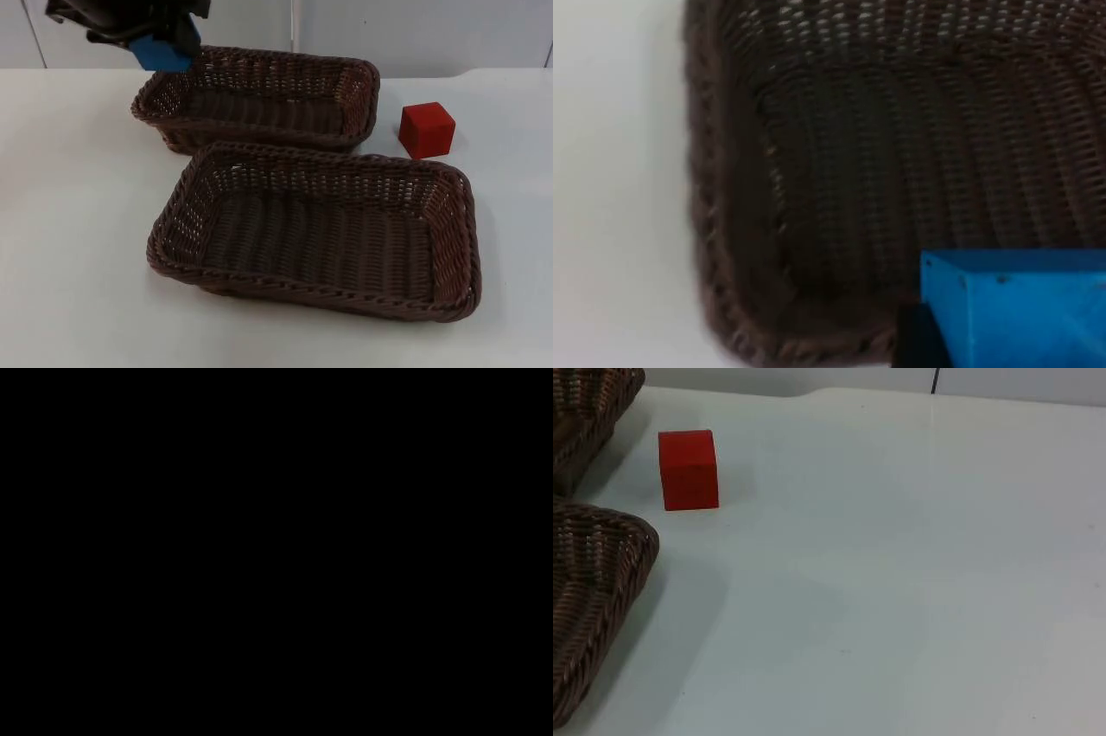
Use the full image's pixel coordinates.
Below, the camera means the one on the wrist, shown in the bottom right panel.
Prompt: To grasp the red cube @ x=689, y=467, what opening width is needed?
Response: about 4.7 cm

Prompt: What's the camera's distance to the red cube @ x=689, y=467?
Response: about 56.2 cm

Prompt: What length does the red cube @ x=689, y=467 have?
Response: about 6.7 cm

